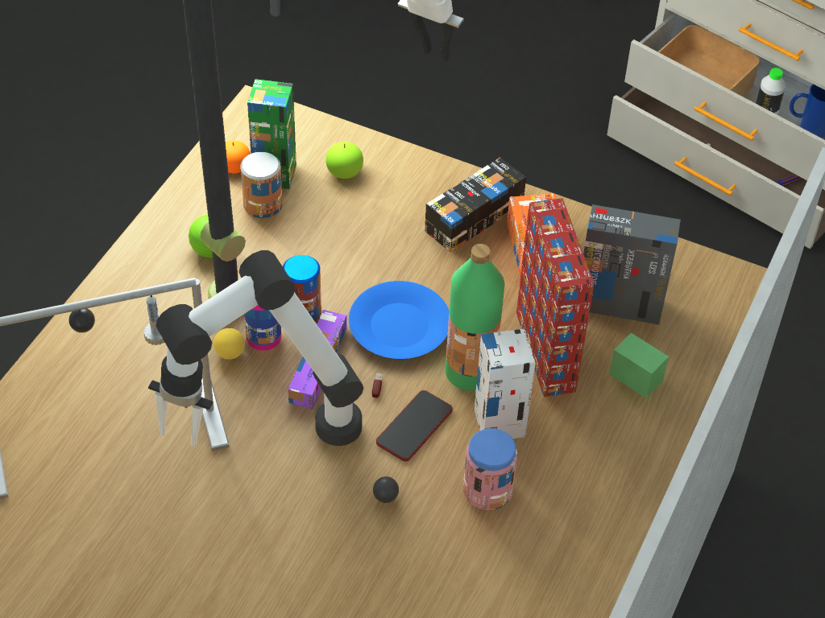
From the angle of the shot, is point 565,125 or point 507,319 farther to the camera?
point 565,125

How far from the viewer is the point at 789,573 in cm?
331.4

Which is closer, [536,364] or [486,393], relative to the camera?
[486,393]

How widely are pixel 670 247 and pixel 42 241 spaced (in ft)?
5.71

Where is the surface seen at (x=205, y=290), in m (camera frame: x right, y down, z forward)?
(-0.375, -0.033, 2.917)

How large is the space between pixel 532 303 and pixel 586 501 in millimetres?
356

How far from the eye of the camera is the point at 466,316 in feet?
8.66

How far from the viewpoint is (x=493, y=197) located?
2.98 m

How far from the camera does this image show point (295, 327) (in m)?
2.43

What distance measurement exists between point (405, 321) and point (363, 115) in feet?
4.61

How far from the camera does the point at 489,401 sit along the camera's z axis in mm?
2627

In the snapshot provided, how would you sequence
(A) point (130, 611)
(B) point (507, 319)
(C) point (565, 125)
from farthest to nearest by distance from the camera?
(C) point (565, 125) > (B) point (507, 319) > (A) point (130, 611)

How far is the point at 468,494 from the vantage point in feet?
8.58

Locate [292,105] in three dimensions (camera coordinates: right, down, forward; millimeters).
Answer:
(-224, -380, 2990)

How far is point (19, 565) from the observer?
2.54m

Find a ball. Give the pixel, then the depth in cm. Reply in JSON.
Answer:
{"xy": [385, 489], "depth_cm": 260.0}

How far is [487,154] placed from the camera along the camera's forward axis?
4093 millimetres

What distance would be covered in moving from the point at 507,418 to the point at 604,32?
2.02 metres
